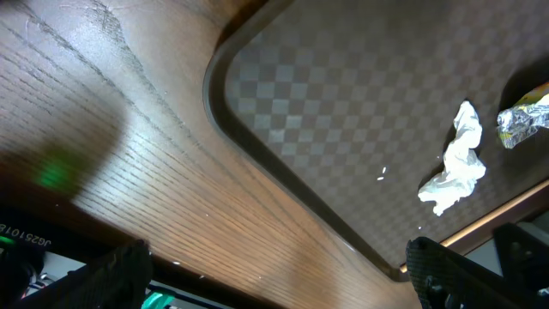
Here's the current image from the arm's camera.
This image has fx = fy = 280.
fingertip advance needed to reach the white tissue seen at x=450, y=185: 0.175 metres
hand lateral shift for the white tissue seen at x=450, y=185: Right by 0.183 metres
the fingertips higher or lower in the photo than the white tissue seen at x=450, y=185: Lower
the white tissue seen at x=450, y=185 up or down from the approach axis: Down
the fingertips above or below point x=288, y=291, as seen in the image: Above
